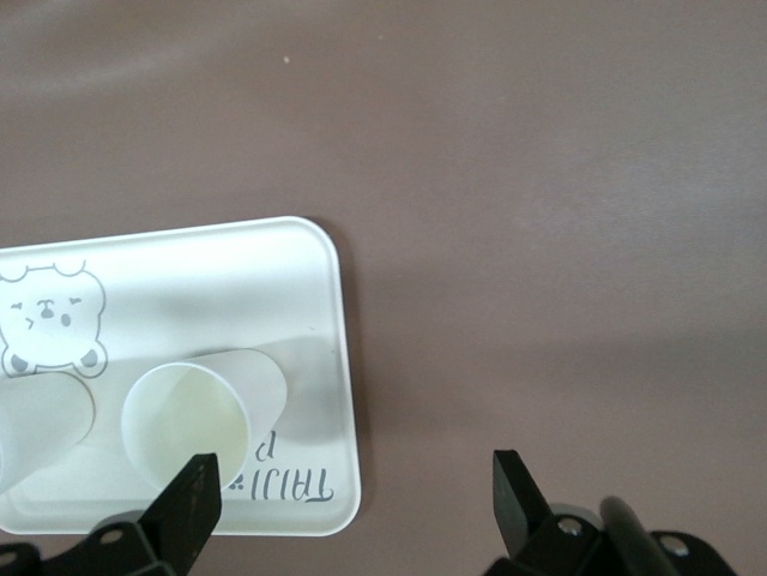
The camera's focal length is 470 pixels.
### When the cup is dragged toward the photo's centre, which side of it trails, right or left?
Left

### Splitting the image down the middle, would the left piece hold less or more of the cup than the right piece?
More

